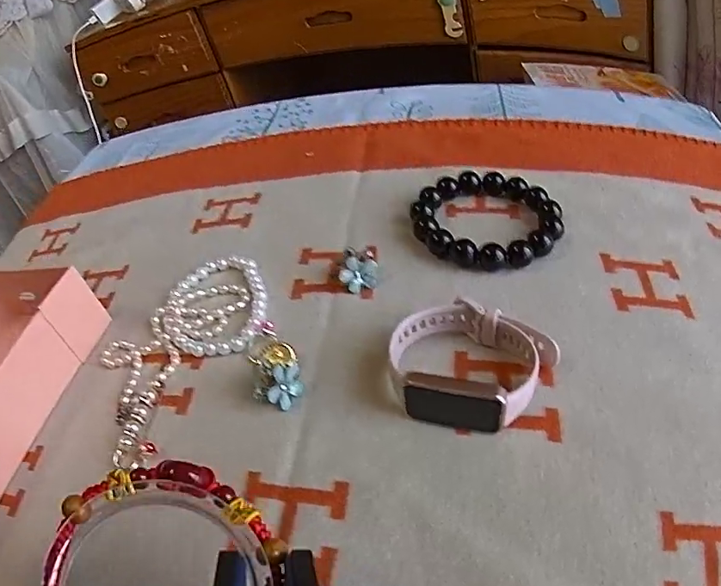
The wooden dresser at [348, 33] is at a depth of 91.7 centimeters.
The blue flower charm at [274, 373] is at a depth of 23.0 centimeters.
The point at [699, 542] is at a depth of 15.8 centimeters.
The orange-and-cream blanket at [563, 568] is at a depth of 16.2 centimeters.
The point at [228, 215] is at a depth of 36.4 centimeters.
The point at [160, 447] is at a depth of 22.8 centimeters.
